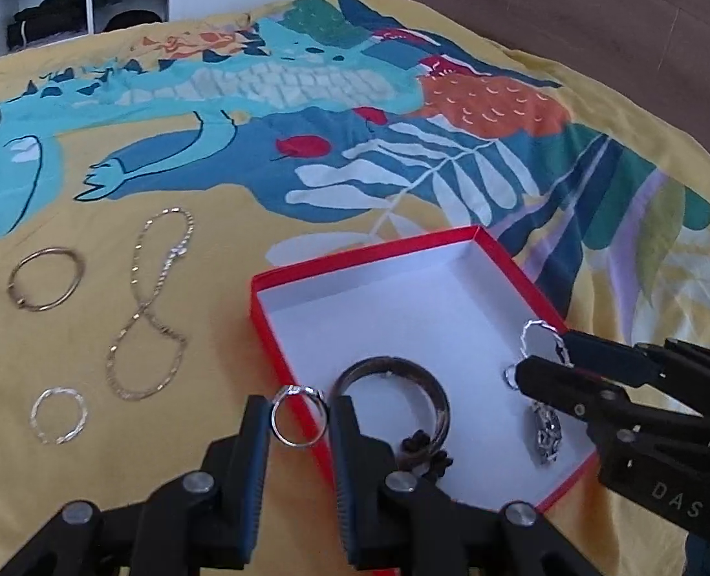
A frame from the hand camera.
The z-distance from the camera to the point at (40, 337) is 214 mm.
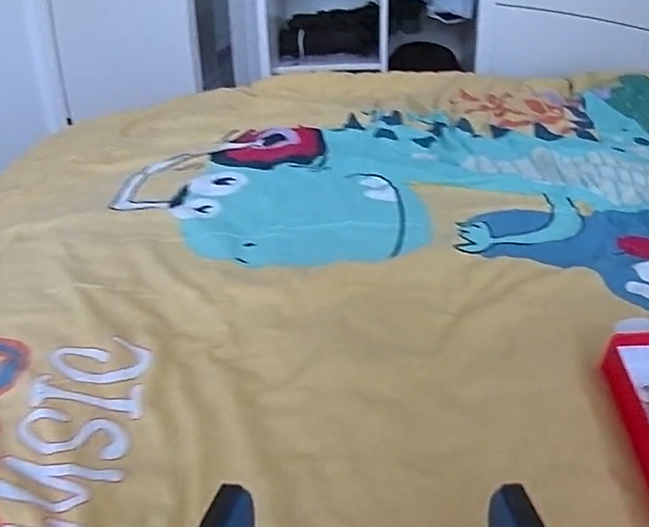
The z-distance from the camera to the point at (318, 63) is 1710 mm.
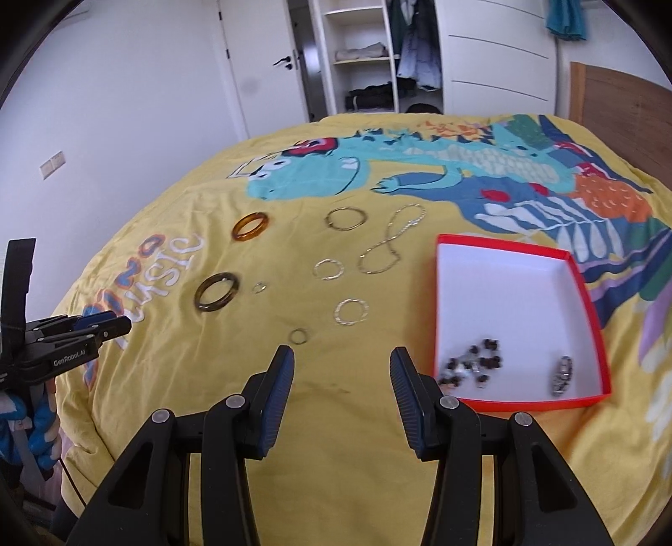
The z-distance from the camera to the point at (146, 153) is 1244 mm.
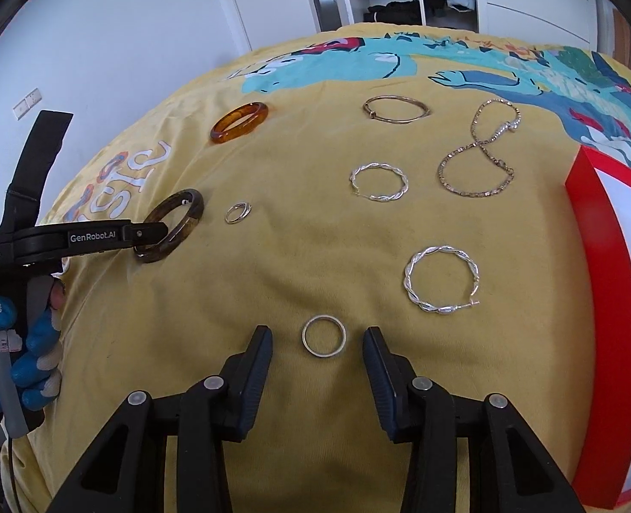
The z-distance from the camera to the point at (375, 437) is 83 mm.
